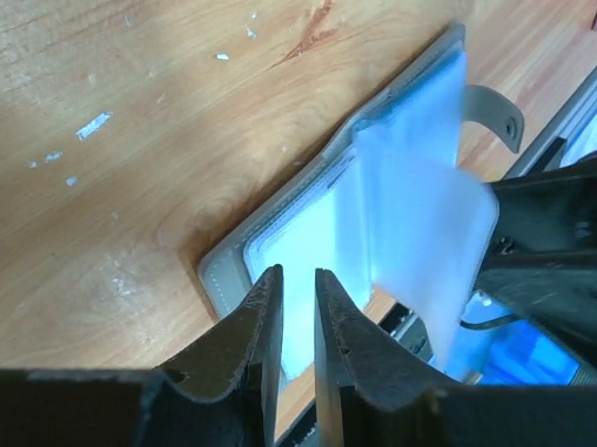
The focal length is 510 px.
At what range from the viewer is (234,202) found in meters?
0.16

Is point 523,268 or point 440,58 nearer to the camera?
point 523,268

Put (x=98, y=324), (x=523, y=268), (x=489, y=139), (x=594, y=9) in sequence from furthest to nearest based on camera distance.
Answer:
1. (x=594, y=9)
2. (x=489, y=139)
3. (x=523, y=268)
4. (x=98, y=324)

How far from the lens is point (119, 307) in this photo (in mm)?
140

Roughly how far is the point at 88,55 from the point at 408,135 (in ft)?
0.45

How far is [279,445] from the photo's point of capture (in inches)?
11.62

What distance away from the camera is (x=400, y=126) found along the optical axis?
0.20 metres

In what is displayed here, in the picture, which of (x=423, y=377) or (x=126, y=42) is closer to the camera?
(x=423, y=377)

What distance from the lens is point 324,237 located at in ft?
0.62

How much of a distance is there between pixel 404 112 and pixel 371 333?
0.12 m

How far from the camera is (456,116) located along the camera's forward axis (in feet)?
0.78

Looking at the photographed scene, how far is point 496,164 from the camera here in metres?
0.37

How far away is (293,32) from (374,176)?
69 millimetres

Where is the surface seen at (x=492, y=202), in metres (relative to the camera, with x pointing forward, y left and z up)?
(0.170, -0.065, 0.007)

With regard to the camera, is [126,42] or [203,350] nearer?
[203,350]

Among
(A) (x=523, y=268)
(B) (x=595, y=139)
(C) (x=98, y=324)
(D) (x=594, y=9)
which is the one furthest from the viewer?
(B) (x=595, y=139)

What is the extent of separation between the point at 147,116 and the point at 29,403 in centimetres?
9.7

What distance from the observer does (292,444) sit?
30.0 centimetres

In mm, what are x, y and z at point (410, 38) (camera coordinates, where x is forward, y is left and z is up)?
(198, -44, 73)

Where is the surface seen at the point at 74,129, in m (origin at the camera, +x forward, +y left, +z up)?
(0.107, 0.047, 0.020)

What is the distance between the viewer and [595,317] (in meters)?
0.18

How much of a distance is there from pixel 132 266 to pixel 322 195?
71mm

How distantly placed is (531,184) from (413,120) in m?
0.05
